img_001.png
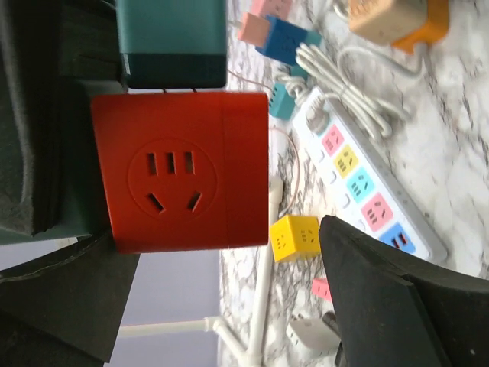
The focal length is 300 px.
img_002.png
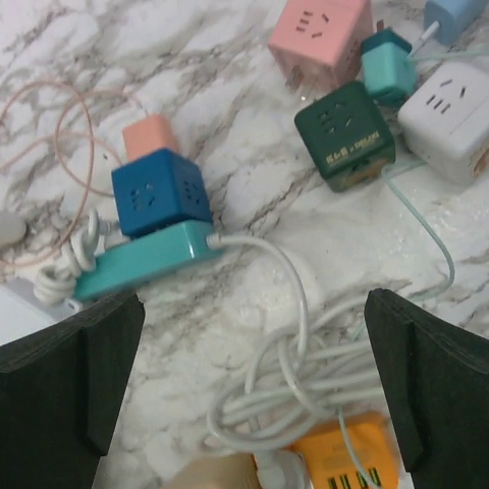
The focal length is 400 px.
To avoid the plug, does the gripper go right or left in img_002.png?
Left.
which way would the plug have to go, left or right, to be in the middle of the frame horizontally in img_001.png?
Left.
